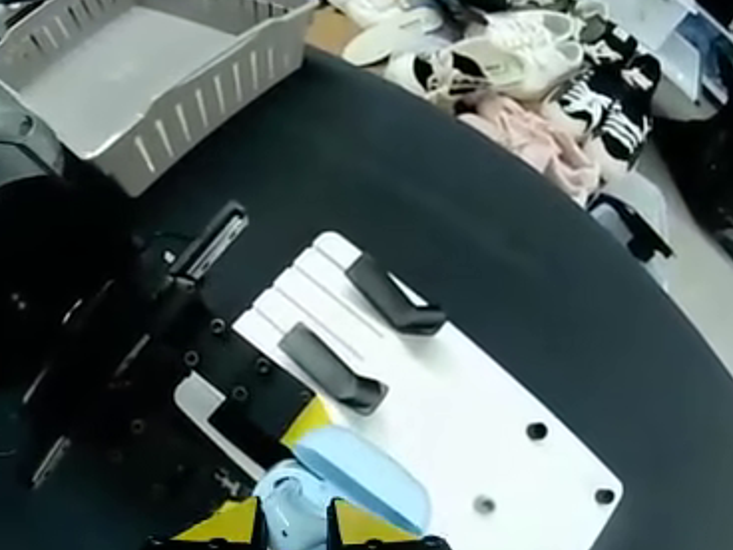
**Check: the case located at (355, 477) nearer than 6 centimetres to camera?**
no

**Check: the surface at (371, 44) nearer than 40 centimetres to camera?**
no

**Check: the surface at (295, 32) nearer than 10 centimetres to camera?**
no

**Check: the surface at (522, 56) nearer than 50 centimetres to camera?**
no

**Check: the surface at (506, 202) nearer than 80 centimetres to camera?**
yes

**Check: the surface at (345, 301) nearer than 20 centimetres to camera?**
no

